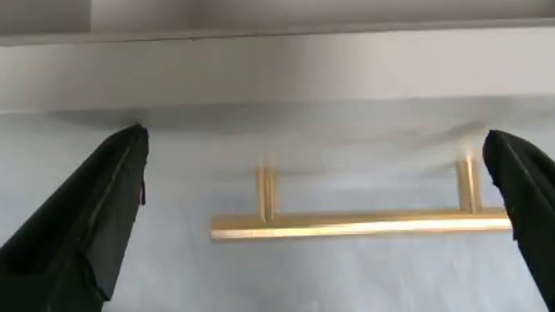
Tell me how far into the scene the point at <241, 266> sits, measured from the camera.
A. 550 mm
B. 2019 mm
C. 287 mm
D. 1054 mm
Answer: C.
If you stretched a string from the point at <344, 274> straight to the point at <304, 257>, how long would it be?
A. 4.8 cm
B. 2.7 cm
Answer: B.
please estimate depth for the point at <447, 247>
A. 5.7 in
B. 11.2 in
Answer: B.
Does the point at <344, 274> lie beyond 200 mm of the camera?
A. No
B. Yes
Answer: B.
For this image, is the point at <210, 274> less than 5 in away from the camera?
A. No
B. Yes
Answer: A.
